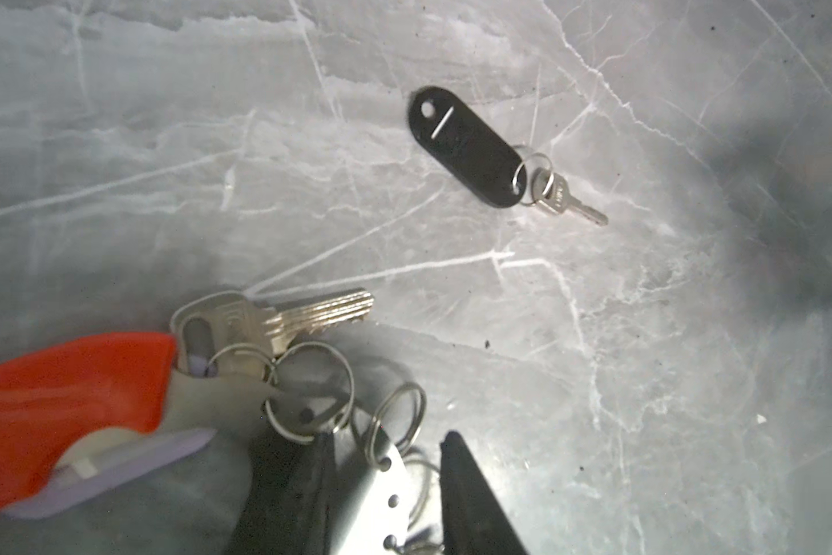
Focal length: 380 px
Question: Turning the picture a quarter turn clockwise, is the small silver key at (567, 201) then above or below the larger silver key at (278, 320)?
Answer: below

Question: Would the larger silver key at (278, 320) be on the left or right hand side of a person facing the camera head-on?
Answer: right

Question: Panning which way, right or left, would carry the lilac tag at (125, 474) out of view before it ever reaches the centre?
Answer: right

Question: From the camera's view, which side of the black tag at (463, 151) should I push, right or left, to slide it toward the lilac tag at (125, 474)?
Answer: right

